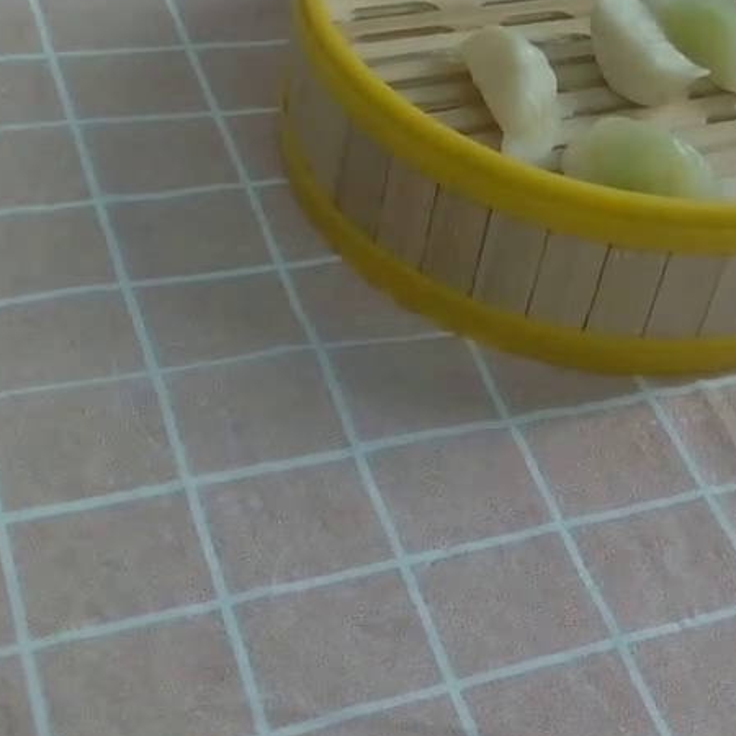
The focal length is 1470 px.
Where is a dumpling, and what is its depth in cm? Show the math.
Location: (630, 156)
Edge pixels: (570, 142), (711, 170)
Span in pixels = sqrt((711 - 570)**2 + (170 - 142)**2) = 144 px
Physical span ~ 4.7 cm
Depth = focal length * physical span / span in pixels = 1470 * 4.7 / 144 = 48.0 cm
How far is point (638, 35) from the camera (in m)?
0.53
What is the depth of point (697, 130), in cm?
51.6
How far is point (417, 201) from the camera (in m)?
0.45
